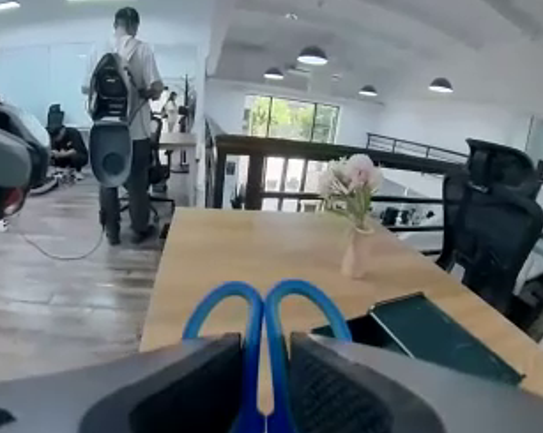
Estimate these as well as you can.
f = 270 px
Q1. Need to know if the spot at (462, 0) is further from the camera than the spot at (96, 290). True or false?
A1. True

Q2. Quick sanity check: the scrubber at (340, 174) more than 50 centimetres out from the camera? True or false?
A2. There isn't a scrubber in this view.

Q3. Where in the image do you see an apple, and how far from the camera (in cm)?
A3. I'd need a view that shows the apple, and this one doesn't.

